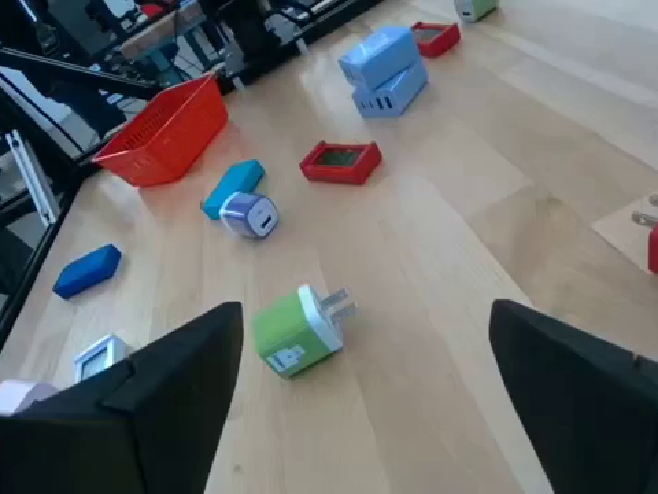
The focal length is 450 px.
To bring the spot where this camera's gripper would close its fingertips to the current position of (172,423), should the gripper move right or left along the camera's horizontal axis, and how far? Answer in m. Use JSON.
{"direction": "left", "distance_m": 0.036}

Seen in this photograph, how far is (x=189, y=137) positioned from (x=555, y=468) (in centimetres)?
52.0

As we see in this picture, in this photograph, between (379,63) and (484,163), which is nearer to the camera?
(484,163)

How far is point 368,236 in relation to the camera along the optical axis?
300mm

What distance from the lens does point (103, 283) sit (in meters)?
0.427

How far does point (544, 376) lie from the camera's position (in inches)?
3.30

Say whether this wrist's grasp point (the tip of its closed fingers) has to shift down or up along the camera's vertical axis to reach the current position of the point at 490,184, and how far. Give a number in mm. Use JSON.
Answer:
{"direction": "up", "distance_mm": 58}

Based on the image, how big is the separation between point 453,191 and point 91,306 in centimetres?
33.2

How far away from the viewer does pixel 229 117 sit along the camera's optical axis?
58.9cm

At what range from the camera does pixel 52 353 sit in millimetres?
383

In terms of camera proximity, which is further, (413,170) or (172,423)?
(413,170)

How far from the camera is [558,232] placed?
0.232 meters

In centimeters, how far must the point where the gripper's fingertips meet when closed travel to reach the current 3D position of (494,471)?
10.6

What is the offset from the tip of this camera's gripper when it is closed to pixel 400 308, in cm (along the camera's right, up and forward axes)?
(2.9, -1.5, 13.7)

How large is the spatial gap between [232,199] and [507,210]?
206mm

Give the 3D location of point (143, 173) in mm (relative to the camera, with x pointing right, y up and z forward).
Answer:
(-219, 87, 527)

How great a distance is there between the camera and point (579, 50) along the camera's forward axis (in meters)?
0.337

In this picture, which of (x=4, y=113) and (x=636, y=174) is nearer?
(x=636, y=174)

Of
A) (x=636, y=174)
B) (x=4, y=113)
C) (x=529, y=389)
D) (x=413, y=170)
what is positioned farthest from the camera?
(x=4, y=113)

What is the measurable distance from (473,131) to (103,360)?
0.313 meters

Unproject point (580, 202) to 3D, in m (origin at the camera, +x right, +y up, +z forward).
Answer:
(0.136, 0.024, 0.239)

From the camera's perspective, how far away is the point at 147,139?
592 millimetres

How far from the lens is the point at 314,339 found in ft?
0.757

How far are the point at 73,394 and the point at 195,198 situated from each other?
1.383 ft

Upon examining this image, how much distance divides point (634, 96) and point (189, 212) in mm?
377

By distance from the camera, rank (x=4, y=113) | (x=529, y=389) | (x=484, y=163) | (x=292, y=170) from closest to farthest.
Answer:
(x=529, y=389)
(x=484, y=163)
(x=292, y=170)
(x=4, y=113)

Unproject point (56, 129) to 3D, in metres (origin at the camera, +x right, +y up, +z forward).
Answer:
(-0.427, 0.184, 0.698)
